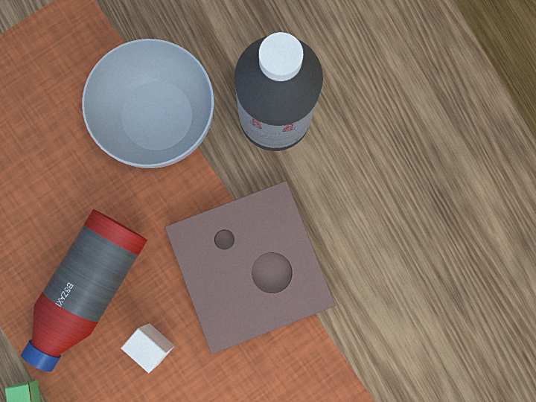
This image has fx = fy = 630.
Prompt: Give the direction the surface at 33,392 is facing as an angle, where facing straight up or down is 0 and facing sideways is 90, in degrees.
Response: 89

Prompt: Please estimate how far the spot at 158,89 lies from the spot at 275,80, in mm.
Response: 187

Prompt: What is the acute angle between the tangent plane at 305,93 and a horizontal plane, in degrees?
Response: 58

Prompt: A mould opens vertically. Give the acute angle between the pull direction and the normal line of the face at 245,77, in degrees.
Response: 58

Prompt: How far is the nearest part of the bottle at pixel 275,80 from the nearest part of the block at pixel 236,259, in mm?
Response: 32

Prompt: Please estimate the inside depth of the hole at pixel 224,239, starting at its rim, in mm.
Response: 12

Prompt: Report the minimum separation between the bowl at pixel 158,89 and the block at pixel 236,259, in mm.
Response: 49

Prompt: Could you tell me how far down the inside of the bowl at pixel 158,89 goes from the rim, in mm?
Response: 46

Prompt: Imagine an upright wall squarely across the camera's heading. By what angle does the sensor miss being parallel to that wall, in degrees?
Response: 83

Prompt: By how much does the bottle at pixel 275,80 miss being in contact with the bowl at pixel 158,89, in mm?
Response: 20

